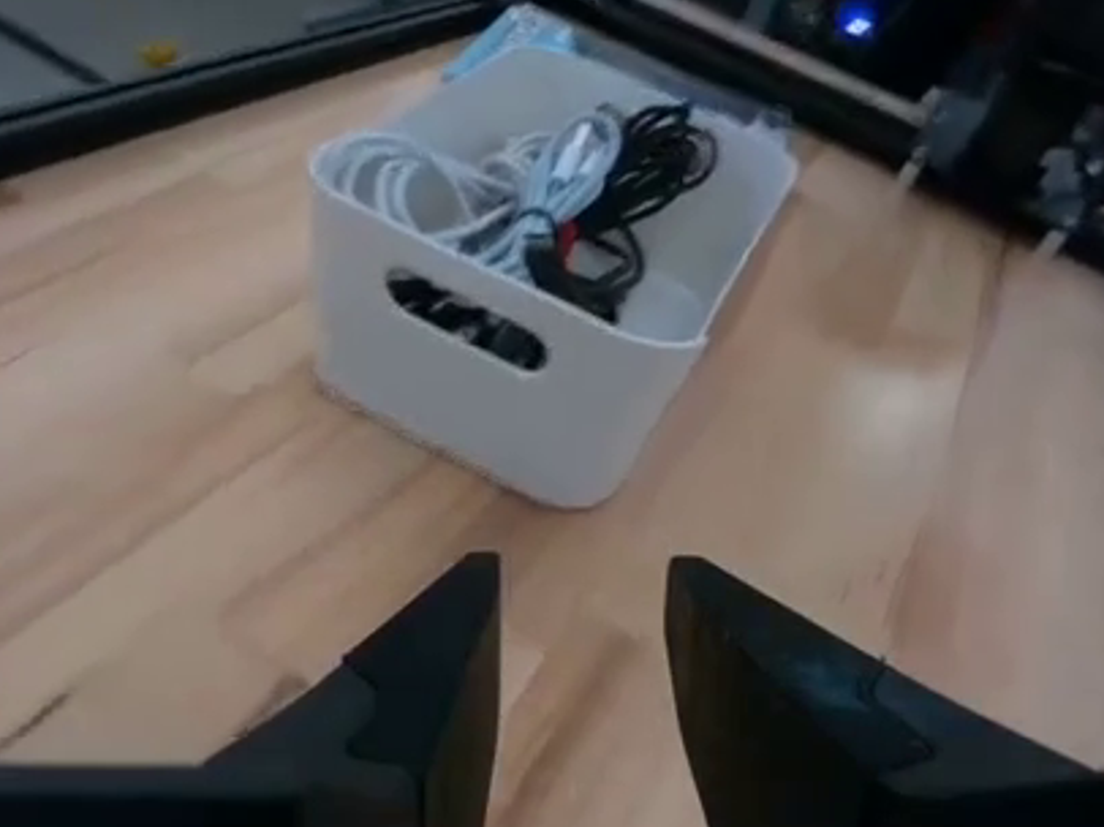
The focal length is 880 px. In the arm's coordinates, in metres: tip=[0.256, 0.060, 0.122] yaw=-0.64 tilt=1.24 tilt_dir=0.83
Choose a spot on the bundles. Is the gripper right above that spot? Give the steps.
Bundles: pixel (561, 178)
Where the gripper would land: below the image
Gap right in the image ≈ 0.017 m
Gap up in the image ≈ 0.228 m
Image right, in the arm's axes = (cos(yaw), sin(yaw)) = (cos(-0.64), sin(-0.64)) = (0.802, -0.597)
Image up, in the arm's axes = (-sin(yaw), cos(yaw)) = (0.597, 0.802)
Move = gap right · image right + gap up · image up = 0.017 · (0.802, -0.597) + 0.228 · (0.597, 0.802) = (0.150, 0.173) m
Goal = tip + move = (0.256, 0.060) + (0.150, 0.173) = (0.406, 0.233) m
Distance to move = √(0.150² + 0.173²) = 0.229 m
Lined up (within 0.02 m)? 0.229 ≥ 0.02, so no
